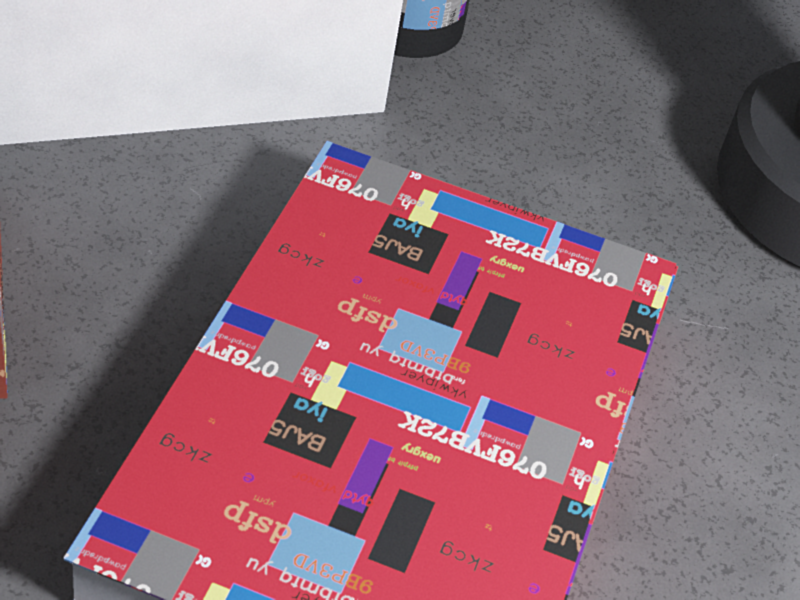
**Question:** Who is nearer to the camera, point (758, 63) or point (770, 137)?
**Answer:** point (770, 137)

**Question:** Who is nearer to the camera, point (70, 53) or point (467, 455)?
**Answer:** point (467, 455)

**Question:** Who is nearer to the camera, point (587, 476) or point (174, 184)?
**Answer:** point (587, 476)

